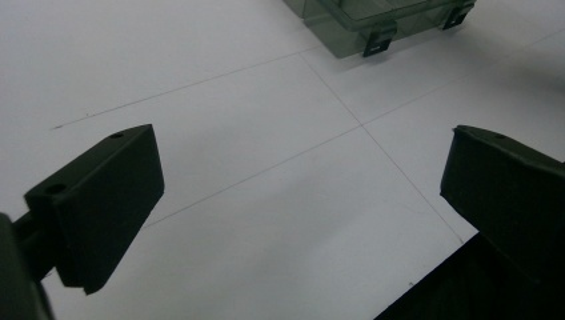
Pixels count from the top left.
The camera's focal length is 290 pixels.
1. From where this photo was taken, how far away is the latches at (377, 43) in cm? A rough figure will do.
26
2. Next: the spot at (499, 296) or the spot at (77, 52), which is closer to the camera?
spot at (499, 296)
3. Is the spot at (360, 83) in excess of 58 centimetres from the lens?
No
4. Depth of the spot at (425, 55) from the viewer in cm? A rough figure will do.
29
5. Give the depth of the spot at (508, 302) relative to the camera. Answer in cm. A rough figure will do.
17
